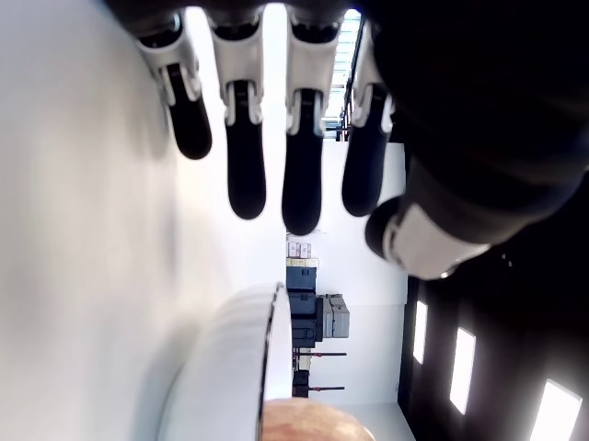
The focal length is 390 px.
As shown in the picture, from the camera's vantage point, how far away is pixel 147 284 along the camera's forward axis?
0.314 ft

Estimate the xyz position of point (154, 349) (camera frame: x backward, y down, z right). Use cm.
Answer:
(-9.8, 3.6, -3.9)

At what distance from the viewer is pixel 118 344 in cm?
7.7

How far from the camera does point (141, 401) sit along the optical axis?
3.40 inches

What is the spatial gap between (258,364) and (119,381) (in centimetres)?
3.5

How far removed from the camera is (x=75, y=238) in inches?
2.45

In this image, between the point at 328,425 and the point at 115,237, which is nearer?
the point at 115,237

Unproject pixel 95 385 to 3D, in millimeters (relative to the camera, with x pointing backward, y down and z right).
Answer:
(-65, 34, -41)

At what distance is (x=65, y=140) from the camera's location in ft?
0.187

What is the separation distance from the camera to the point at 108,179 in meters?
0.074

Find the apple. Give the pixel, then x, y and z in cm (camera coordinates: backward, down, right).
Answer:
[313, 424], at (-12.3, 7.2, 0.7)

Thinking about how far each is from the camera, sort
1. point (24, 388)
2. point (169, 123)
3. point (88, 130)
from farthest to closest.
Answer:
point (169, 123), point (88, 130), point (24, 388)

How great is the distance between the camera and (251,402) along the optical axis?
0.081 meters

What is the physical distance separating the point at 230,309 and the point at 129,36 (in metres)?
0.087

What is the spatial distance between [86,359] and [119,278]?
0.072 feet

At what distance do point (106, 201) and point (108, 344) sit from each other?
3.1cm

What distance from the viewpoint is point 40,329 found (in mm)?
50

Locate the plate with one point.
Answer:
[221,367]

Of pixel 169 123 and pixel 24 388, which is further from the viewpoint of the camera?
pixel 169 123
